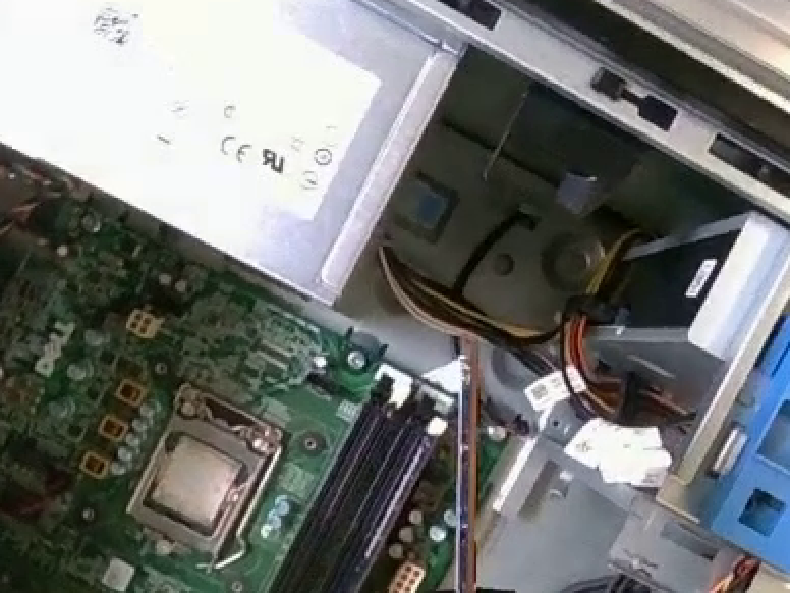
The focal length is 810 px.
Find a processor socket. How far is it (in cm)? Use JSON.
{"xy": [214, 455], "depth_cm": 36.2}
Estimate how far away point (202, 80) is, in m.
0.216
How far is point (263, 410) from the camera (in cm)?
36.6
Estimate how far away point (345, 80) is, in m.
0.217
